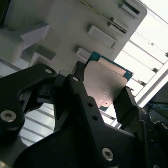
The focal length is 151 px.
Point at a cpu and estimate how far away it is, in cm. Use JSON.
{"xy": [105, 83], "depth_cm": 14.2}
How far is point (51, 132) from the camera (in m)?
0.417
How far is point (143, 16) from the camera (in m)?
0.270
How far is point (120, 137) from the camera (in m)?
0.083
